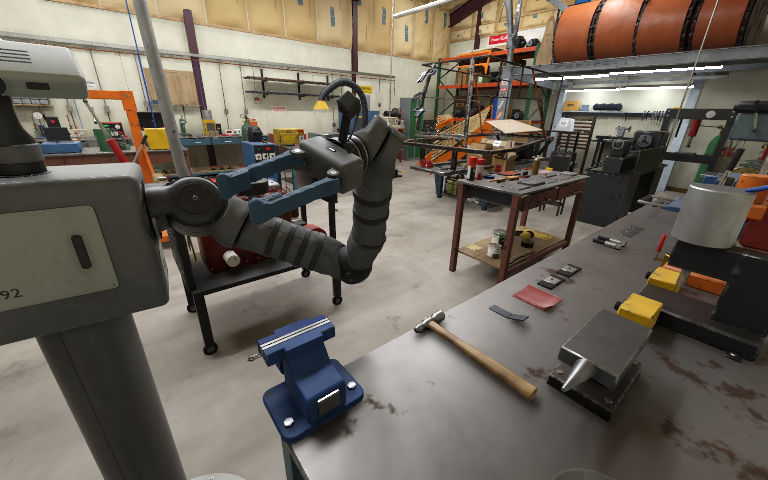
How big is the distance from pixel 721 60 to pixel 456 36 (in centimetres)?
699.3

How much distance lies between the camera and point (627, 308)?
2.735 feet

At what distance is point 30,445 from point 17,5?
6.65 metres

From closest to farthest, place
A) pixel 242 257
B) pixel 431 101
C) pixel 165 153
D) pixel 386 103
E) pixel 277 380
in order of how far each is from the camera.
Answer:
pixel 277 380
pixel 242 257
pixel 165 153
pixel 386 103
pixel 431 101

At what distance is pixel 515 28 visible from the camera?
6292mm

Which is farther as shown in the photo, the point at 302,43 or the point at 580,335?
the point at 302,43

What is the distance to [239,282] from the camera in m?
1.90

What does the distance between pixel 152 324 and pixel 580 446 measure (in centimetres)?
256.9

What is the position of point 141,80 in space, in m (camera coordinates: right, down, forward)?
(-4.416, -2.905, 5.743)

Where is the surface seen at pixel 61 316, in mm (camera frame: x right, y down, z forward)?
(-574, 136, 562)

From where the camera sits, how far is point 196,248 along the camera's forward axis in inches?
133.57

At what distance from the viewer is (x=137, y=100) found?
19.004ft

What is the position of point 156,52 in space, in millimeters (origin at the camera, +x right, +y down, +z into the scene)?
(-1321, -1089, 1831)

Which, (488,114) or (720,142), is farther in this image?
(488,114)

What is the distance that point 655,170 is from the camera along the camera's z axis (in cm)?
475.5

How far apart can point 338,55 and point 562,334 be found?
8.71m

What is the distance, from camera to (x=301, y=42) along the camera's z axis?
7.25m

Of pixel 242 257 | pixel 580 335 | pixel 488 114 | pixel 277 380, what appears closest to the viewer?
pixel 580 335

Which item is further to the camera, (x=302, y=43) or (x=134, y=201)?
(x=302, y=43)

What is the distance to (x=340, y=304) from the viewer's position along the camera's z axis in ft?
8.15

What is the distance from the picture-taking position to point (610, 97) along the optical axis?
715.1 cm

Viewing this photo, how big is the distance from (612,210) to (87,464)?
17.637 ft

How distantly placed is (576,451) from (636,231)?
147.8 centimetres
